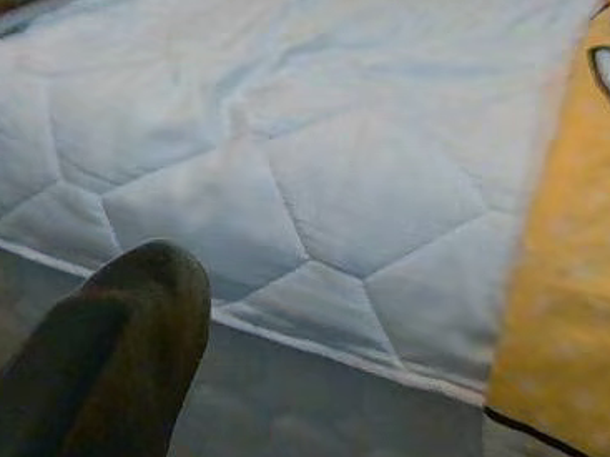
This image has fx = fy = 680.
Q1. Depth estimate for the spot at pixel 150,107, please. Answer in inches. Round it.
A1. The spot at pixel 150,107 sits about 19 inches away.

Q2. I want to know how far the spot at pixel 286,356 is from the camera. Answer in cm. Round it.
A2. I'd estimate 41 centimetres.

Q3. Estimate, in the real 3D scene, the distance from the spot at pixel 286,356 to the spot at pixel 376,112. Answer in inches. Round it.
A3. Around 6 inches.

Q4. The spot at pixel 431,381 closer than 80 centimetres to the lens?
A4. yep

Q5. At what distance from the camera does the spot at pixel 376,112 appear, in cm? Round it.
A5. I'd estimate 44 centimetres.

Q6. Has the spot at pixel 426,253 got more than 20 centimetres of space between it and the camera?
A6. yep

